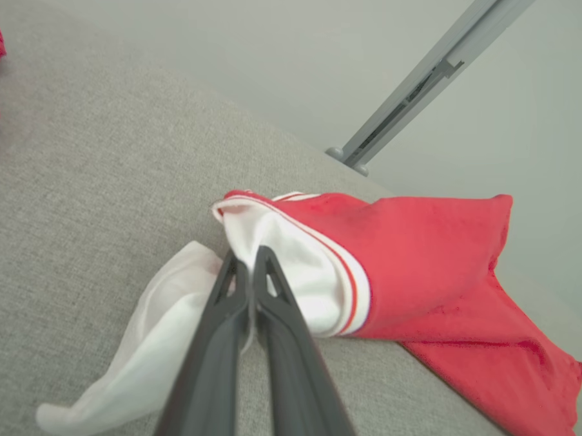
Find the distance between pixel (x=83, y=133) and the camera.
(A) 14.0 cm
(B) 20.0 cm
(B) 20.0 cm
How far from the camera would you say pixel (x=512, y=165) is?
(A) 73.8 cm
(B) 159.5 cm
(A) 73.8 cm
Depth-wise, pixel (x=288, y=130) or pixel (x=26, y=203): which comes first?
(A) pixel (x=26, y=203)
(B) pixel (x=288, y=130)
(A) pixel (x=26, y=203)
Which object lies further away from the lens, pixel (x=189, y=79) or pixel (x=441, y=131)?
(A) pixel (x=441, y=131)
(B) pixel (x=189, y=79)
(A) pixel (x=441, y=131)
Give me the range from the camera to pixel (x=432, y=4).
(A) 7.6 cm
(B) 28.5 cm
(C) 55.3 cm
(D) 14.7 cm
(C) 55.3 cm
